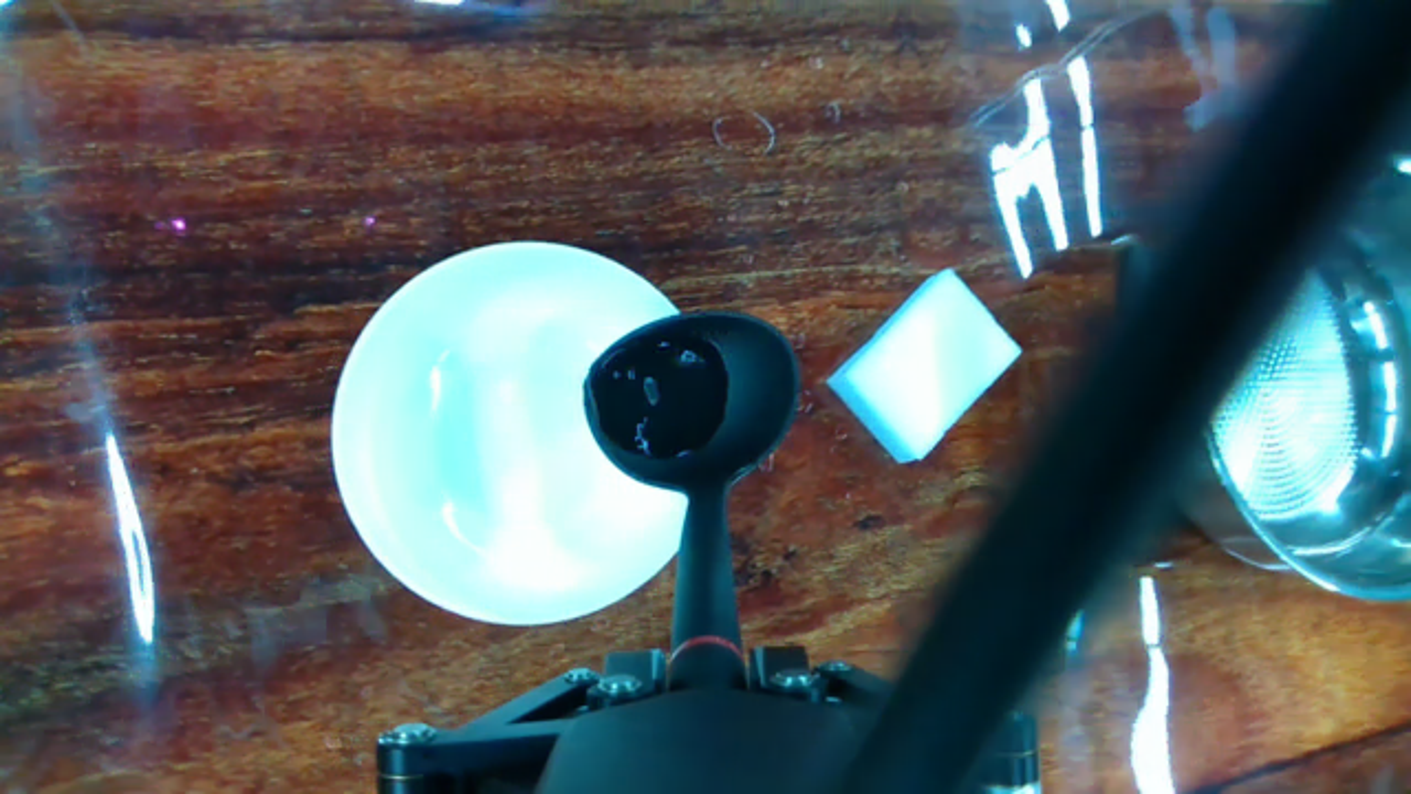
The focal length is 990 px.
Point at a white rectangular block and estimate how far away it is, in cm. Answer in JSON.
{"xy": [922, 362], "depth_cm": 60.1}
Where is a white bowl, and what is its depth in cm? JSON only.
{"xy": [477, 442], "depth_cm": 53.9}
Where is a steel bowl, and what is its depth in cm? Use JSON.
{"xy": [1323, 420], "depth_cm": 70.8}
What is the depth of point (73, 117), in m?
0.505
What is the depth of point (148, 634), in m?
0.493
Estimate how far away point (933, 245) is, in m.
0.643
